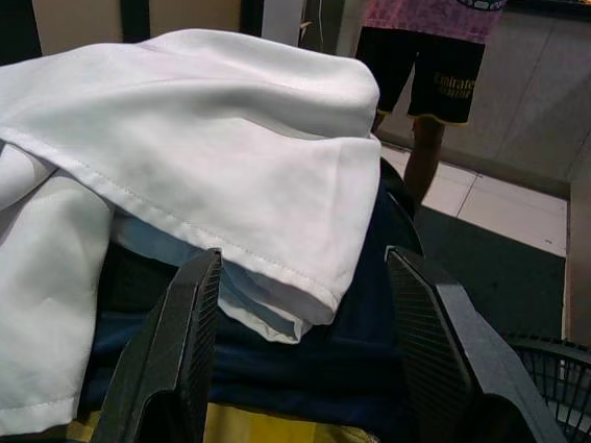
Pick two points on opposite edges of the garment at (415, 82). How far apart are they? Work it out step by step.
Actual span ≈ 19.9 cm
Edges: (410, 116), (423, 33)
Apparent span = √((423 - 410)² + (116 - 33)²) = 84 px
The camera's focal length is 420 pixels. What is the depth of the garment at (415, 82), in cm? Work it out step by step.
Distance = focal length · actual span / apparent span = 420 · 19.9 / 84 = 99.5 cm
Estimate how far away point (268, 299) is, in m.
0.163
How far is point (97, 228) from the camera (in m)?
0.172
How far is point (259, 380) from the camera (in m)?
0.168
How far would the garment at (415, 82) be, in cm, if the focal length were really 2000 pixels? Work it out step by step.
Distance = focal length · actual span / apparent span = 2000 · 19.9 / 84 = 473.8 cm
